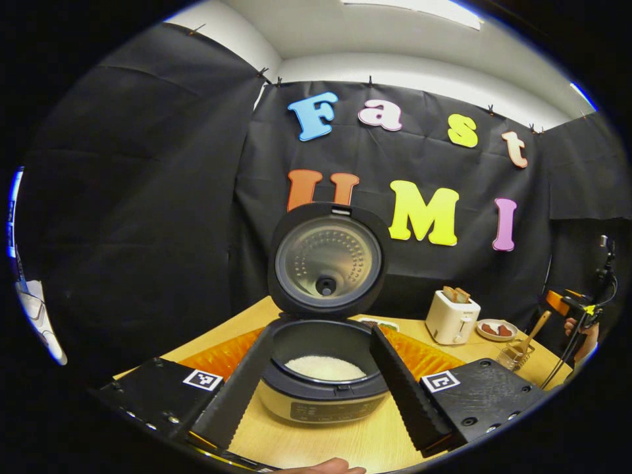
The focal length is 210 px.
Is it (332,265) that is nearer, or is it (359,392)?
(359,392)

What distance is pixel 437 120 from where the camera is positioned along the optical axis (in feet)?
2.770

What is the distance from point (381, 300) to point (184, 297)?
2.900 ft

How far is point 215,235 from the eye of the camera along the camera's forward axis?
88.7 cm

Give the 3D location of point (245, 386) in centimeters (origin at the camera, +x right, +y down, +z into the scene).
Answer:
(-3.9, 8.9, 7.9)

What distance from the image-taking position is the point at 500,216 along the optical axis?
76.4cm

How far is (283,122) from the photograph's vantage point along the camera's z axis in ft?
3.222

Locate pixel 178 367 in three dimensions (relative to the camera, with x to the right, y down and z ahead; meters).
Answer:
(-0.068, 0.071, 0.066)

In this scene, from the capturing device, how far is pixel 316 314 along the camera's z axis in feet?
1.245

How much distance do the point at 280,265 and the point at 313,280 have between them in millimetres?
70

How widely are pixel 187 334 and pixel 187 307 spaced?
17.2 cm

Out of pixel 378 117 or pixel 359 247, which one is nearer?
pixel 359 247

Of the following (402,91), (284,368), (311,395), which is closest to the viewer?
(311,395)

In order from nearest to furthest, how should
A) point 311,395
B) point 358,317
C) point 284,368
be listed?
1. point 311,395
2. point 284,368
3. point 358,317

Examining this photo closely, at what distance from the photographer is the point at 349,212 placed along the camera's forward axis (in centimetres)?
33.9

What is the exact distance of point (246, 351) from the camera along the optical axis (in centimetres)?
10.7

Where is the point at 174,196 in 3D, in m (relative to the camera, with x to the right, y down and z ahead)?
(-0.573, -0.184, 0.691)

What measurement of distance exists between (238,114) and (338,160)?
0.600 metres

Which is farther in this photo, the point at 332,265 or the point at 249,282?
the point at 249,282

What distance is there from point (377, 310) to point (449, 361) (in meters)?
0.861

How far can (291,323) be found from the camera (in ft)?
1.162

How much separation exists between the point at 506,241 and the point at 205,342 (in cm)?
135.4

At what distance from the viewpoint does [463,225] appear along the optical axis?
829 mm
